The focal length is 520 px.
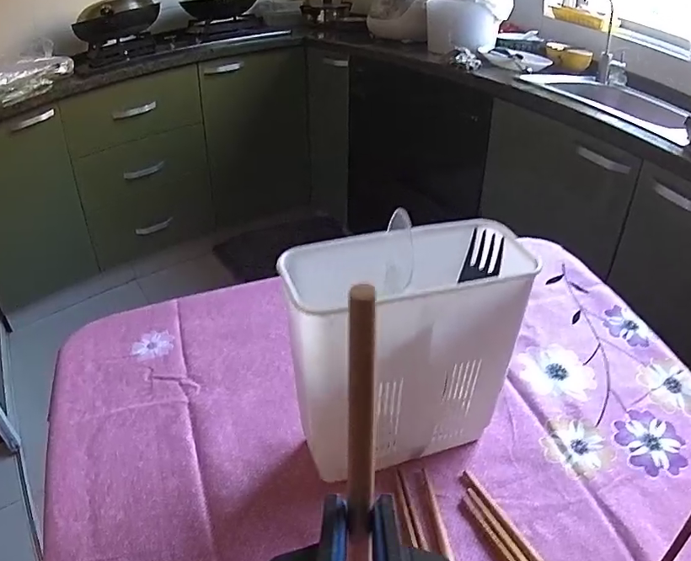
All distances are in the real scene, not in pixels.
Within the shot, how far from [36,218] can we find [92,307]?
39.8 centimetres

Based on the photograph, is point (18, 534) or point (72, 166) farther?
point (72, 166)

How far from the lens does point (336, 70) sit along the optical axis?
165.0 centimetres

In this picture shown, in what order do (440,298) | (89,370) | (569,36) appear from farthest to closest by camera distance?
(569,36) → (89,370) → (440,298)

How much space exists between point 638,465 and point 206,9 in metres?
1.950

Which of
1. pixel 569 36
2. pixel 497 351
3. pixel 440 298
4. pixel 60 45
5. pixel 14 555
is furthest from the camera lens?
pixel 60 45

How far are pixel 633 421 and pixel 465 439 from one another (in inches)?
6.40

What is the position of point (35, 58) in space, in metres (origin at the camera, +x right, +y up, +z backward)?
(-1.028, 0.811, -1.423)

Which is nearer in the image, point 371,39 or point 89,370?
point 89,370

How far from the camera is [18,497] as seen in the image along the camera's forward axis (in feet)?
3.515

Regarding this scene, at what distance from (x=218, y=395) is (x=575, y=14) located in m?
1.610

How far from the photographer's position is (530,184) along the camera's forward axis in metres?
1.140

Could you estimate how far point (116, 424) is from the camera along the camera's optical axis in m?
0.390

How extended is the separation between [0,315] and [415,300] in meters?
1.866

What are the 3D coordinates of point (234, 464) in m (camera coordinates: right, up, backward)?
(-0.083, -0.134, -0.360)

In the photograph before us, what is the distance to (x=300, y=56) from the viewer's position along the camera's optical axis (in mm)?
1771

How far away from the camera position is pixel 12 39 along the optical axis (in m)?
1.557

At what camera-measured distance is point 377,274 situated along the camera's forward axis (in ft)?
1.046

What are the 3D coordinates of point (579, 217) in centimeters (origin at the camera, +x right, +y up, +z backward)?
(50.2, 15.4, -104.6)

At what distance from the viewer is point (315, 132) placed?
6.296 feet

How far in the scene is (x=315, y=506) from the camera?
1.080 ft

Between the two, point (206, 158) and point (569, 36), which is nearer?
point (569, 36)

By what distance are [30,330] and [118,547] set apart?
1658 millimetres
